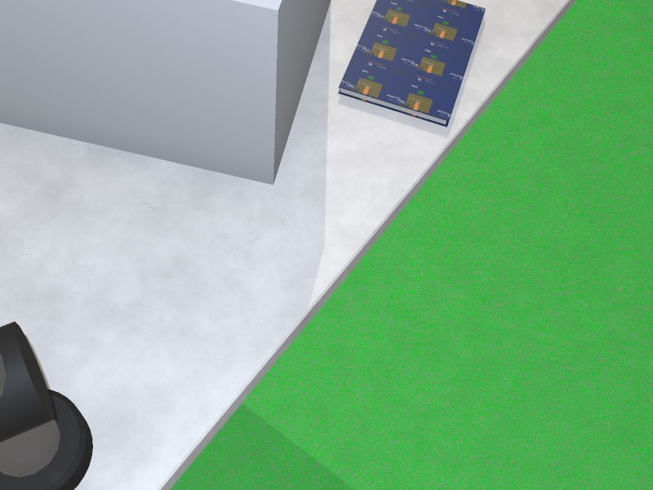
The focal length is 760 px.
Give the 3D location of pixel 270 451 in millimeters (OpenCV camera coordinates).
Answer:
(-104, 382, 1409)

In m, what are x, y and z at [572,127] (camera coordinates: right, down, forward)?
(0.600, -0.286, 1.851)

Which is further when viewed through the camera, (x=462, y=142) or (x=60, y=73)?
(x=462, y=142)

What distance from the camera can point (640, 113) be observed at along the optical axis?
189.2 cm

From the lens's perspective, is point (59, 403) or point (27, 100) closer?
point (59, 403)

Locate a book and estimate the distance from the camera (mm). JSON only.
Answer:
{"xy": [414, 56], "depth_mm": 811}

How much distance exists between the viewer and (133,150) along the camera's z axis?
2.398ft

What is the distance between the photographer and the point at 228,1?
0.54 m

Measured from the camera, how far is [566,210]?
1729mm

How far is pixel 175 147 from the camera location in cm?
71.1

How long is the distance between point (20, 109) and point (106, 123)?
86 millimetres

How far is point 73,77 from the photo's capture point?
0.65 metres

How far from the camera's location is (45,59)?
642 millimetres

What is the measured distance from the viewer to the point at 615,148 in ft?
6.00

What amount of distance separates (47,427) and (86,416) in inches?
3.01

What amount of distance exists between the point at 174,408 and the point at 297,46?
0.33m

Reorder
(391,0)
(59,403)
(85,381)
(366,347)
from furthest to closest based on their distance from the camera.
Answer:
(366,347) > (391,0) > (85,381) > (59,403)

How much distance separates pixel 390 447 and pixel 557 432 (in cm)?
32.8
